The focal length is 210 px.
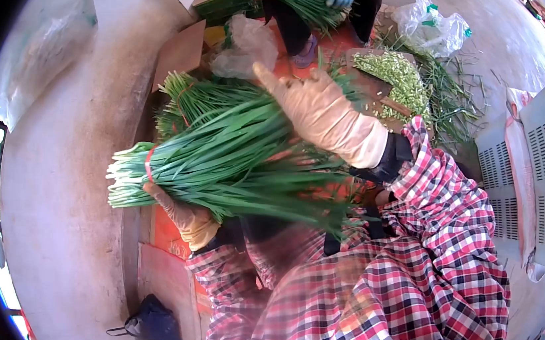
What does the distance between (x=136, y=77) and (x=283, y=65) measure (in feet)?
2.806

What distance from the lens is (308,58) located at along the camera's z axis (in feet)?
2.899

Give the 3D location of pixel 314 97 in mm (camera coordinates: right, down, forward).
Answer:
(49, -86, 227)

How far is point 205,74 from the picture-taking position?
968 millimetres

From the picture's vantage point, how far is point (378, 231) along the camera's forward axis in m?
0.366

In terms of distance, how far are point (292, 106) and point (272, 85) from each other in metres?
0.044

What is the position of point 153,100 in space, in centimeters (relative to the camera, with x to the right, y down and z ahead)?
(-74.2, -42.7, 106.1)

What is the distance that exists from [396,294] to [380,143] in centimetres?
17.6

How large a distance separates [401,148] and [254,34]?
3.145 ft

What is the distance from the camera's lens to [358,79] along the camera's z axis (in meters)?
0.685

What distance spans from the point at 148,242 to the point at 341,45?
1525 millimetres

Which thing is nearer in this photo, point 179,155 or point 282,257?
point 179,155

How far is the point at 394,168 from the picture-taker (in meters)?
0.218

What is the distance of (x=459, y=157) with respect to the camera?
0.635m

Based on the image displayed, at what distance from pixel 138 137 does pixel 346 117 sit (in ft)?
3.939

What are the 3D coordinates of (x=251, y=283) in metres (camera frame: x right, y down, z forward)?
(-0.043, 0.215, 0.345)

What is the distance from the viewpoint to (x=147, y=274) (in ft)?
3.075

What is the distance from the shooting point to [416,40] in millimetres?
734

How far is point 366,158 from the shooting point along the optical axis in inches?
8.88
